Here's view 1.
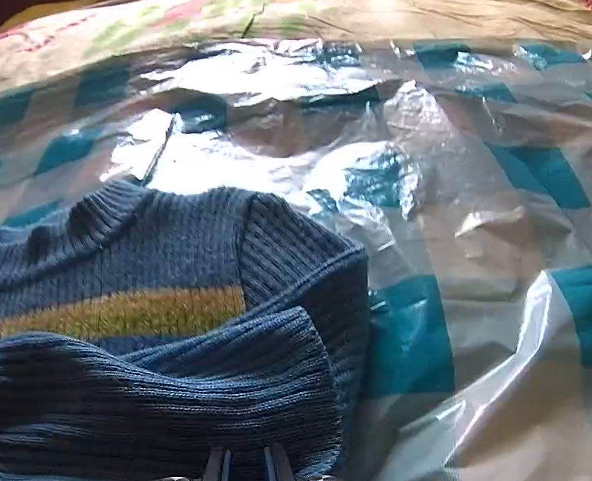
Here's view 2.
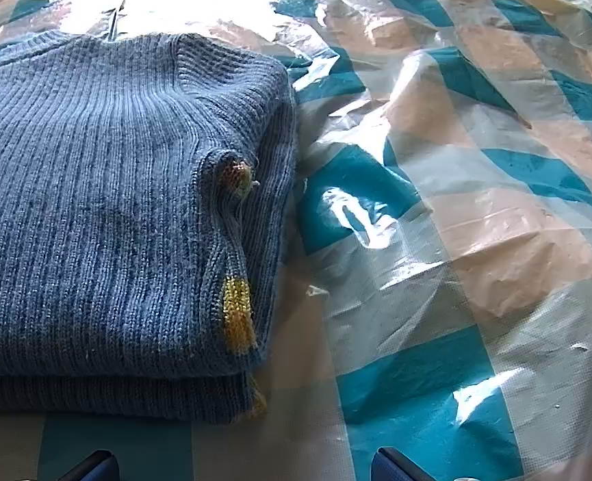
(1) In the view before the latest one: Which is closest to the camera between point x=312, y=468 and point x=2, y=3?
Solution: Point x=312, y=468.
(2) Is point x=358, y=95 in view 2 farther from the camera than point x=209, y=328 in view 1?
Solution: Yes.
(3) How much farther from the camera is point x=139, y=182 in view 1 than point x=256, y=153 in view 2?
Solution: 4.7 inches.
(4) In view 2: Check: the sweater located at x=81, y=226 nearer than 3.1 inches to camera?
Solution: No.
